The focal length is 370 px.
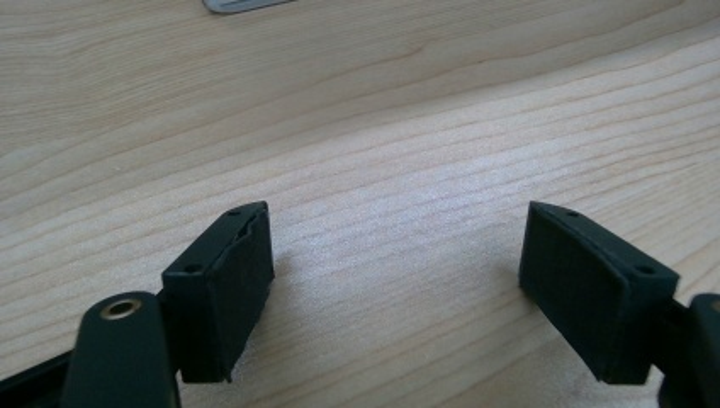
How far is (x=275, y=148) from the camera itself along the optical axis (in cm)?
12.7

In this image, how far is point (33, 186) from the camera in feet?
0.396

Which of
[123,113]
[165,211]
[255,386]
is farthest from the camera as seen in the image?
[123,113]

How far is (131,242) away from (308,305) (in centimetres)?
5.8

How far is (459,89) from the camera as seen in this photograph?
0.463 feet

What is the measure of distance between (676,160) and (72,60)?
232 mm

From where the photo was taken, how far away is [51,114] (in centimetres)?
13.6

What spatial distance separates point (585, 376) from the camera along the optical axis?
9.2cm

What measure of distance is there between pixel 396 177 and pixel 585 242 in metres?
0.063

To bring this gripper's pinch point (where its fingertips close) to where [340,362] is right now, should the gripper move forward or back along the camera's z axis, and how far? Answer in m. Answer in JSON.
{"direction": "back", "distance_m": 0.019}

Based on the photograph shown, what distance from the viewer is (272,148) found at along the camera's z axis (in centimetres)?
12.7

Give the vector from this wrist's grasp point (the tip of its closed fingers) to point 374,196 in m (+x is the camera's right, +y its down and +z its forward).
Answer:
(-0.005, -0.010, 0.005)

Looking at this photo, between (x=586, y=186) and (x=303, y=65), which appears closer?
(x=586, y=186)

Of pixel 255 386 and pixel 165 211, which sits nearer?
pixel 255 386

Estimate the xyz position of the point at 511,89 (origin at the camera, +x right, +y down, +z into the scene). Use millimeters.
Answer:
(58, -44, 141)

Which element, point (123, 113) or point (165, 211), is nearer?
point (165, 211)

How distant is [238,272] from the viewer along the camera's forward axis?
0.237 ft

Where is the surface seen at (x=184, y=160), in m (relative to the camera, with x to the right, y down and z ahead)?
(-0.060, -0.015, 0.125)

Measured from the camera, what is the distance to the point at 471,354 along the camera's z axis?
0.095 metres

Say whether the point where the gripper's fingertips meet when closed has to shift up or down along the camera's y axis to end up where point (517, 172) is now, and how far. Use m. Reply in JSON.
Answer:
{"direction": "up", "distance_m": 0.018}

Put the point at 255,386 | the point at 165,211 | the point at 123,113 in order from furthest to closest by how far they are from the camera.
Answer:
the point at 123,113 → the point at 165,211 → the point at 255,386

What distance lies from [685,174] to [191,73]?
182 mm

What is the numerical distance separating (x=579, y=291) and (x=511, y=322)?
3.3cm

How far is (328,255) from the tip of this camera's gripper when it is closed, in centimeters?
2.1

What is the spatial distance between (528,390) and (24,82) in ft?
0.671

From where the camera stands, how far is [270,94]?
0.140m

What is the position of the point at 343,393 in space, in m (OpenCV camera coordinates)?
(-0.004, 0.047, 0.091)
